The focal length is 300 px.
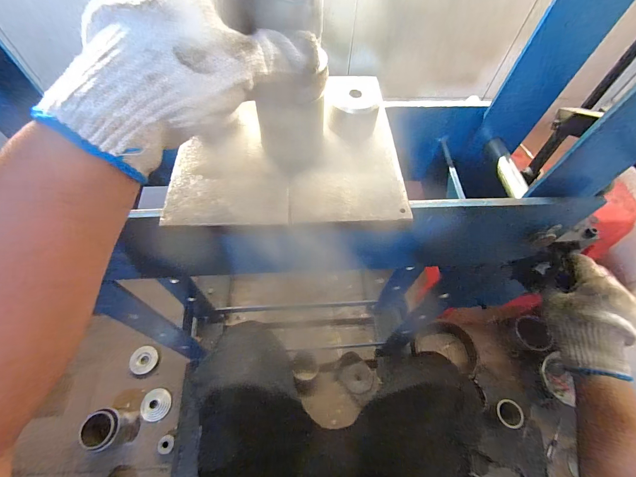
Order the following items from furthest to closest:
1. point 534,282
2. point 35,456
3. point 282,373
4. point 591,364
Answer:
1. point 35,456
2. point 282,373
3. point 534,282
4. point 591,364

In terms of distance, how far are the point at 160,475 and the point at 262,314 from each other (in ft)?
1.49

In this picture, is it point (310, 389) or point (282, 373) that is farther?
point (310, 389)

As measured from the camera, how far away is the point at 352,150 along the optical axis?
0.927ft

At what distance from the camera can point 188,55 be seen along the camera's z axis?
141mm

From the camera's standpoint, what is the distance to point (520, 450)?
0.74 metres

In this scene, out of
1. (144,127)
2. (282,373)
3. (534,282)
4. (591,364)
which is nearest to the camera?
(144,127)

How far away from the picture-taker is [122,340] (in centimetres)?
91.3

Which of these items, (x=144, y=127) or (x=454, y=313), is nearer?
(x=144, y=127)

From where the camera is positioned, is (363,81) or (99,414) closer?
(363,81)

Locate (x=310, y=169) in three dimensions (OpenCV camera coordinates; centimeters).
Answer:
(-0.6, -6.1, 26.7)

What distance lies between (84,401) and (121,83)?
102.8cm

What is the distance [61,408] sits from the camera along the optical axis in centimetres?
78.9

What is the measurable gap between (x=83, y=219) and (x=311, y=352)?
0.80m

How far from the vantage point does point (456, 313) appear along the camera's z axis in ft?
2.76

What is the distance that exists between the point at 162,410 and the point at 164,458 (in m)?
0.11

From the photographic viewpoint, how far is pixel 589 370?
0.34 meters

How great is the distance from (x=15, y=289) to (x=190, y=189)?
131mm

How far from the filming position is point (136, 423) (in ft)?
2.55

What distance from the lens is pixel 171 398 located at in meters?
0.81

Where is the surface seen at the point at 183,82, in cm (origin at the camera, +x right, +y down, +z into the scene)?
(-6.3, -7.4, 14.2)

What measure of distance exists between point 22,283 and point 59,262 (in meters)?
0.02

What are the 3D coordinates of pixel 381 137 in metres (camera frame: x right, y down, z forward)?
(0.061, -0.099, 0.294)
